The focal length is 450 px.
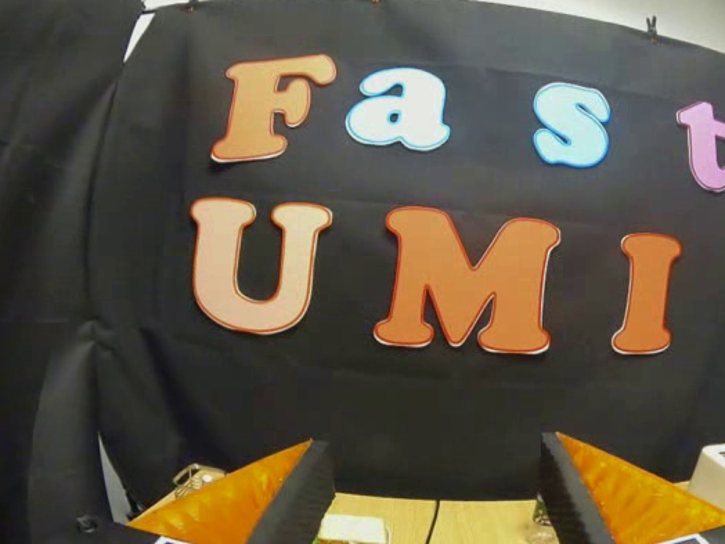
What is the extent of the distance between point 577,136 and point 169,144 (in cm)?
100.8

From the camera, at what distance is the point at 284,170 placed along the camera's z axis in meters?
0.98

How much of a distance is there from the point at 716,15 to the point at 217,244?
2111 millimetres

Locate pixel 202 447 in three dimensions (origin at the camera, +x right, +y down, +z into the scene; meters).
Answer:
(-0.422, 0.507, 1.005)

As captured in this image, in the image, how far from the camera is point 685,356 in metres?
0.81

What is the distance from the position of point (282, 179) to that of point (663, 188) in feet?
2.91

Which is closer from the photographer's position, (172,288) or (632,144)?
(632,144)

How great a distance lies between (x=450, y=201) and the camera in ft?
3.01

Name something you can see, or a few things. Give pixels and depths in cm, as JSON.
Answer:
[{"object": "sandwich", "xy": [350, 540], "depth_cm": 60.1}]

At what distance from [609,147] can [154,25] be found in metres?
1.33

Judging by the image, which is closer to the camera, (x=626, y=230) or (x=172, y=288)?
(x=626, y=230)

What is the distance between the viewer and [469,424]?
88.5 centimetres

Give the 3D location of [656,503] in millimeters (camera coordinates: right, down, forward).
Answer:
(73, 71, 82)

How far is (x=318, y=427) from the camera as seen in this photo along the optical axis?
944 millimetres

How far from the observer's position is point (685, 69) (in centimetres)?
83.0

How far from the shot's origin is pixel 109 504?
893 millimetres

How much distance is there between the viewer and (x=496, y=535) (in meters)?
0.67
